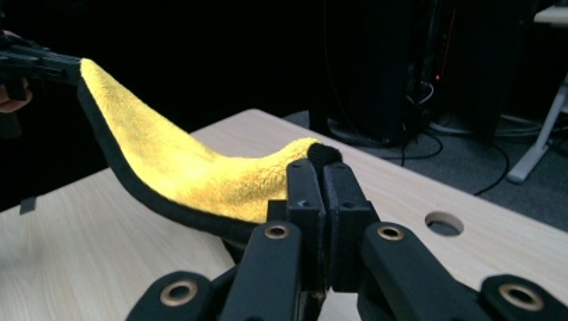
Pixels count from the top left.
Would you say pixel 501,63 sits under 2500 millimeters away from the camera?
yes
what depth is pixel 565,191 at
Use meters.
1.447
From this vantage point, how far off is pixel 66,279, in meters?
0.391
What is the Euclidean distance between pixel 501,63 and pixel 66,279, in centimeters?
177.1
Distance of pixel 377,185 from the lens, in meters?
0.503
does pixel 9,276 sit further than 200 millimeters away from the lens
yes
